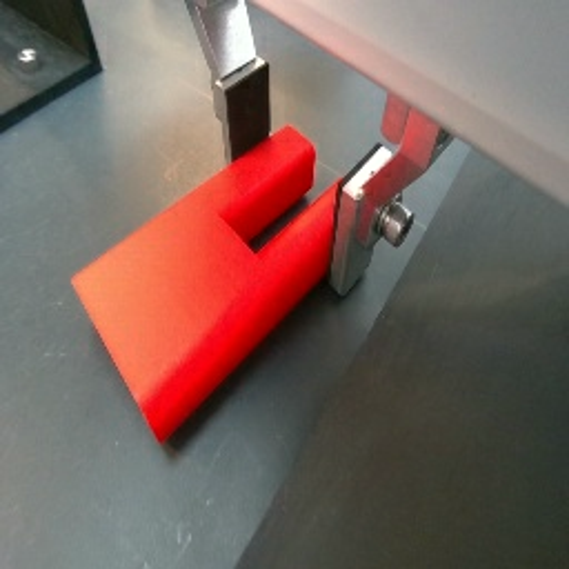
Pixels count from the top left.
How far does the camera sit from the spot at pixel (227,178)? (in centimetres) Approx. 15cm.
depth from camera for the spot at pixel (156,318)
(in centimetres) Approx. 11cm.
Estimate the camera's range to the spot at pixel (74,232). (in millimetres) Approx. 153mm.
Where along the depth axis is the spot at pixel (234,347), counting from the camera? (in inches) Approx. 5in.
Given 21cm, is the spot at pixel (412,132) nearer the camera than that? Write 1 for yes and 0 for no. 1
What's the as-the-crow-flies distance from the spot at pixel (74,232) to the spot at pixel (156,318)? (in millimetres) Approx. 70mm.
